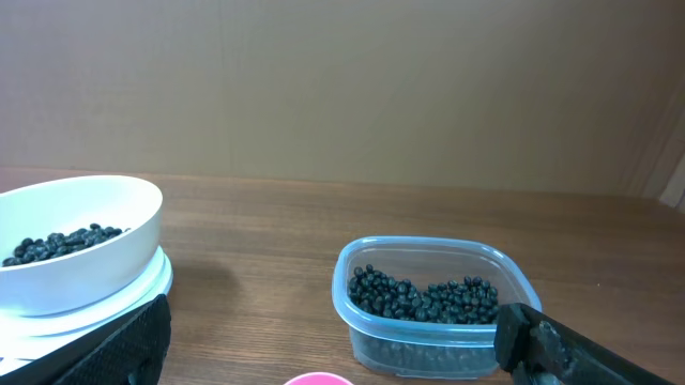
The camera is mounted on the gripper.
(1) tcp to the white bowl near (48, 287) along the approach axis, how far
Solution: That'd be 0.128 m.
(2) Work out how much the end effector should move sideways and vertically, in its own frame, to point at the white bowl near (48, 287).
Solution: Go 0.215 m to the left and 0.098 m down.
